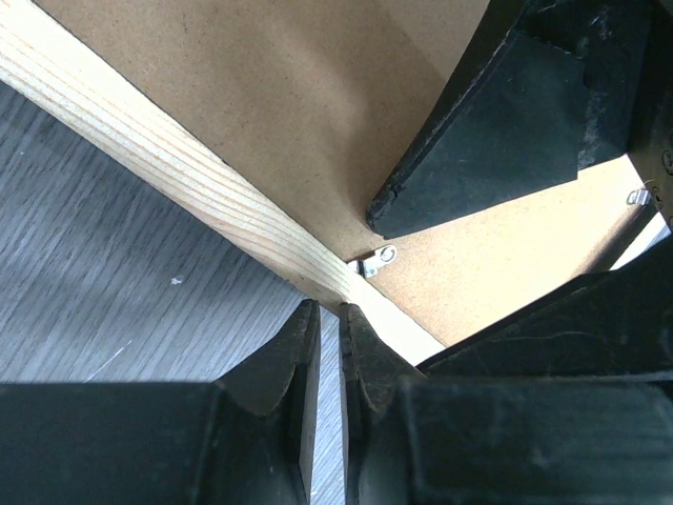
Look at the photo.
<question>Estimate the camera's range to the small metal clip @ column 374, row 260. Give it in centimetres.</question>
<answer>Approx. 15.8 cm</answer>
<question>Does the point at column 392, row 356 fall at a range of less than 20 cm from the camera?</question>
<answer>Yes</answer>
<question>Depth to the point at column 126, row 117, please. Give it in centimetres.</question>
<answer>Approx. 10.2 cm</answer>
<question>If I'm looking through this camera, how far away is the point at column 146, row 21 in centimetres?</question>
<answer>Approx. 10.0 cm</answer>
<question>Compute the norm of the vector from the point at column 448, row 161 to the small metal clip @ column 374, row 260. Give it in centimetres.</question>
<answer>Approx. 4.7 cm</answer>
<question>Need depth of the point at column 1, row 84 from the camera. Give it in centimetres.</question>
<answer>Approx. 9.9 cm</answer>
